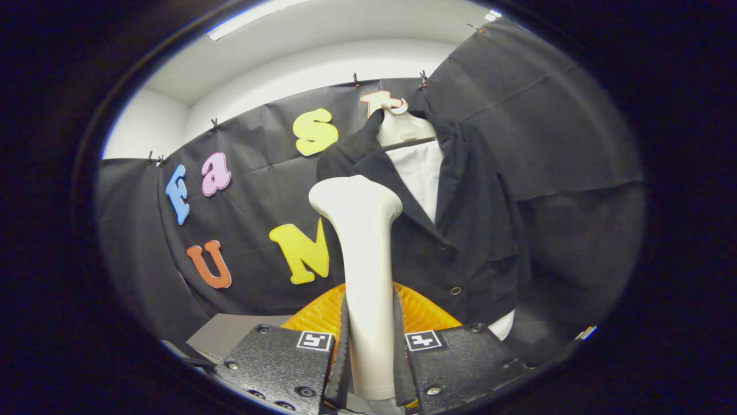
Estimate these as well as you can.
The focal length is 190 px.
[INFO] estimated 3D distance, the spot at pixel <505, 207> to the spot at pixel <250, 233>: 89.8 centimetres
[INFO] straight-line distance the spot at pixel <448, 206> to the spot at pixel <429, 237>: 7.5 centimetres
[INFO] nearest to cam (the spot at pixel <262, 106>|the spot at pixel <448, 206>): the spot at pixel <448, 206>
